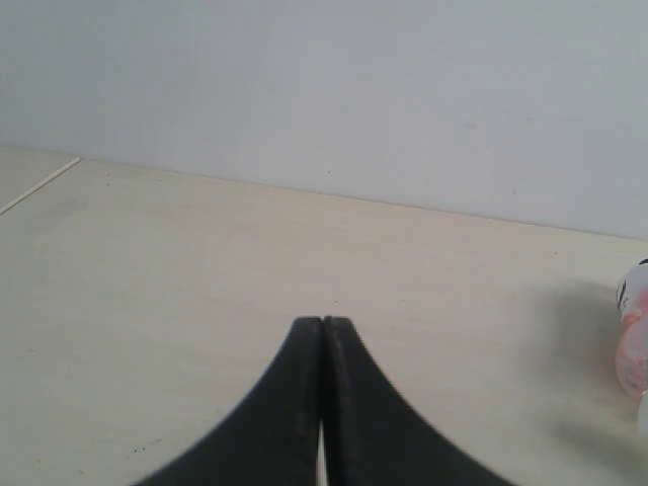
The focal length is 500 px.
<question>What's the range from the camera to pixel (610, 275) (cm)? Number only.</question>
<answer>58.8</answer>
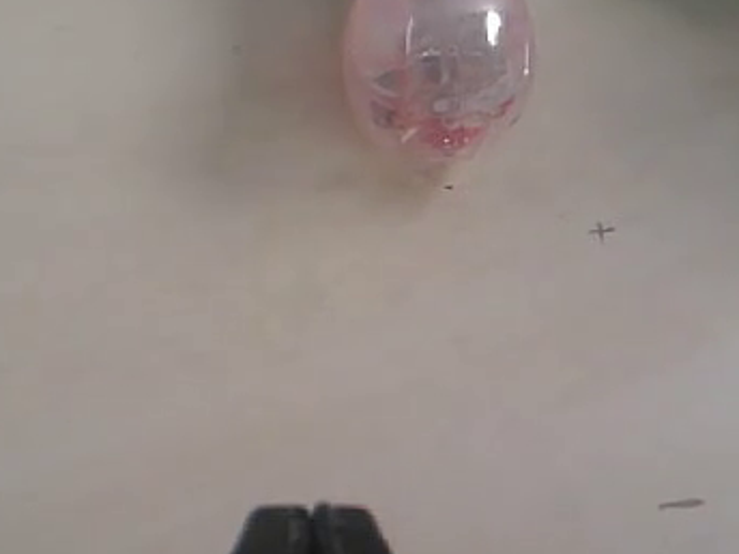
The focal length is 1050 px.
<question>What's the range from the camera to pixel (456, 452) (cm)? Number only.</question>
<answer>31.6</answer>
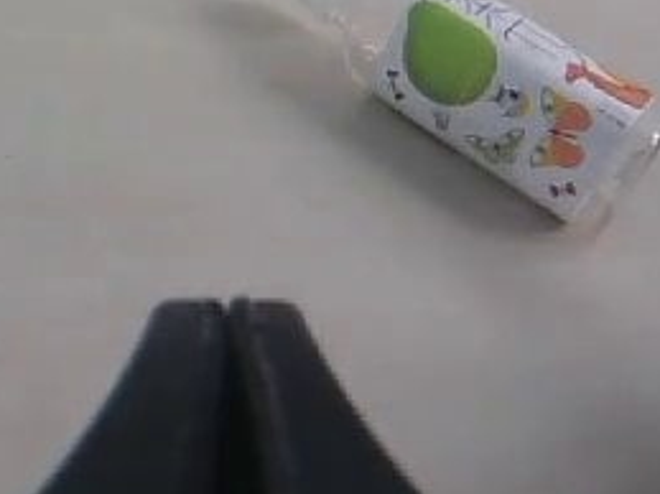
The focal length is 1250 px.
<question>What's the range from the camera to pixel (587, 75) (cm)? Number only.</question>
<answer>56.2</answer>
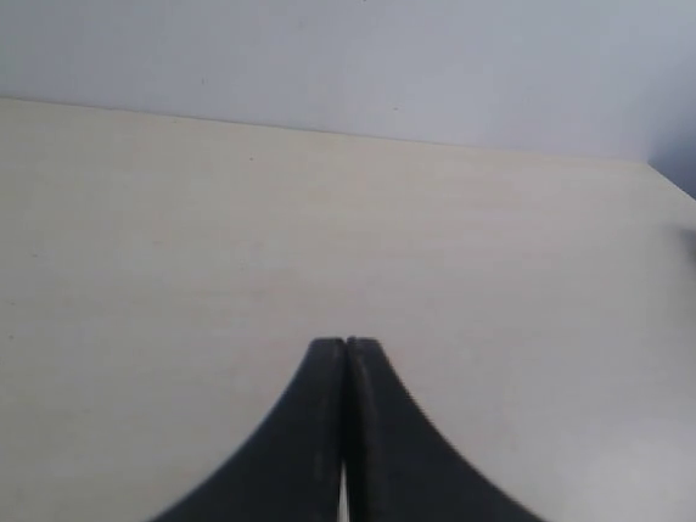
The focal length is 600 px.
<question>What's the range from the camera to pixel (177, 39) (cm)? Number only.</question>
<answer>58.5</answer>
